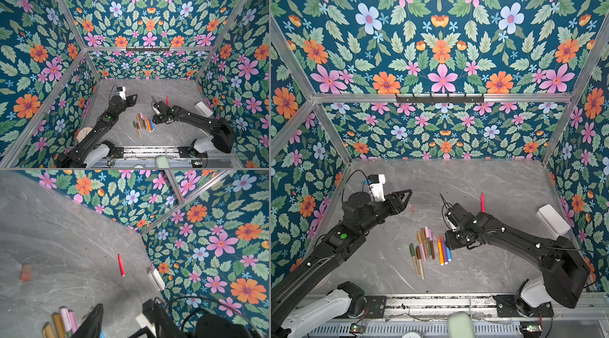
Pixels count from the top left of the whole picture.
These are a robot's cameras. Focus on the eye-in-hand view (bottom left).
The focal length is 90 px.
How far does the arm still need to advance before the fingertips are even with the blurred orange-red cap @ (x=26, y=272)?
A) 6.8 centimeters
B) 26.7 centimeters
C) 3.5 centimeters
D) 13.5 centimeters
D
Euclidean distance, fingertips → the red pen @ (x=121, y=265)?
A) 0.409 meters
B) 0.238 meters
A
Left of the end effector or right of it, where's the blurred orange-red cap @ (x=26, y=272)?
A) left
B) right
A
